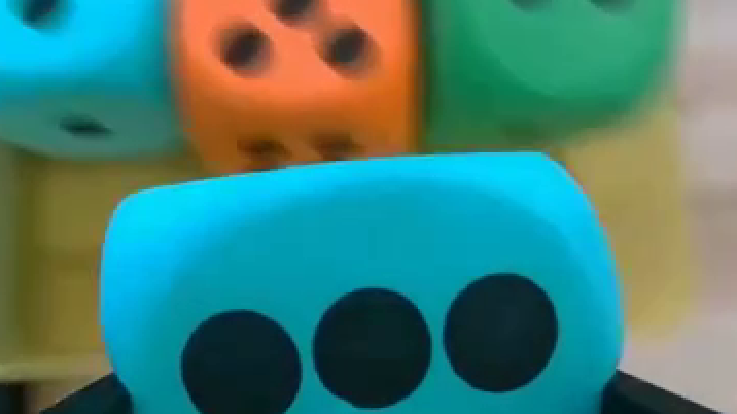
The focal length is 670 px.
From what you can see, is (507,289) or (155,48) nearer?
(507,289)

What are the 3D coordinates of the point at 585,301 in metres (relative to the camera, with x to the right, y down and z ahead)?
(0.030, 0.014, 0.096)

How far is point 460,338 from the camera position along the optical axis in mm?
94

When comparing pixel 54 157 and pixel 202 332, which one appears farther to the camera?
pixel 54 157

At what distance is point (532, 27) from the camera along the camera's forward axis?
0.706 feet

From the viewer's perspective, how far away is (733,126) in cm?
31.1

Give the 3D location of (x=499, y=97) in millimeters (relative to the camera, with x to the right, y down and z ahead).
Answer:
(40, -34, 218)

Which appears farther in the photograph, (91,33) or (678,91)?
(678,91)

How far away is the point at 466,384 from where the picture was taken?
94 millimetres

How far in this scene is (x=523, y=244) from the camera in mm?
95

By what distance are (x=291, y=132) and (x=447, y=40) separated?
5.8 centimetres

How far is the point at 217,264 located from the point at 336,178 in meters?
0.020

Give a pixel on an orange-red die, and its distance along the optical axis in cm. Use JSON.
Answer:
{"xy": [299, 21], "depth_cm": 22.0}

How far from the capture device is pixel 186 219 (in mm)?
91

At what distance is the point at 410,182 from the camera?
9.4cm

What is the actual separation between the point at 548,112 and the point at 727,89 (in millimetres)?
143

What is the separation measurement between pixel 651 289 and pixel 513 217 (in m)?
0.221

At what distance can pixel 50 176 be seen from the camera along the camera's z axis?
0.282 meters
